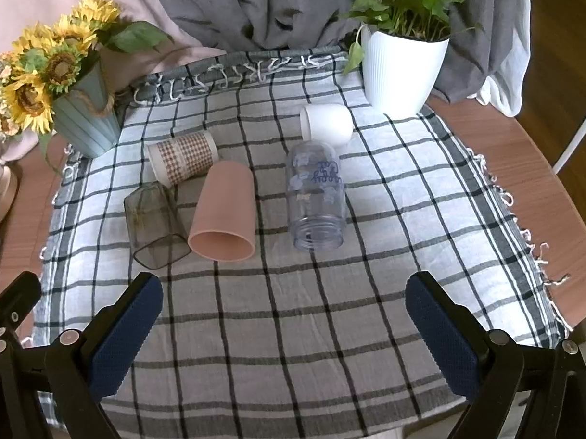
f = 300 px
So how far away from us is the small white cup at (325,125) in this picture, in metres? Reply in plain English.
The small white cup at (325,125) has a depth from the camera of 0.387 m.
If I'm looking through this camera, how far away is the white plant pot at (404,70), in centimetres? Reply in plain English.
The distance from the camera to the white plant pot at (404,70) is 38.2 cm.
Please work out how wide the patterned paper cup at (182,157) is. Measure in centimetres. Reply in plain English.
From the image, the width of the patterned paper cup at (182,157) is estimated at 6.0 cm.
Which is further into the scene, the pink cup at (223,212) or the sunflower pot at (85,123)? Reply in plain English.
As for the pink cup at (223,212) and the sunflower pot at (85,123), the farther away is the sunflower pot.
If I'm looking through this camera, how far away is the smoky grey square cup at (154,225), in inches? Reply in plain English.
Seen from the camera, the smoky grey square cup at (154,225) lies at a depth of 12.5 in.
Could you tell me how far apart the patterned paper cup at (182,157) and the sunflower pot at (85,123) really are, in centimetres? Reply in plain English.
Taking depth into account, the patterned paper cup at (182,157) and the sunflower pot at (85,123) are 21.0 cm apart.
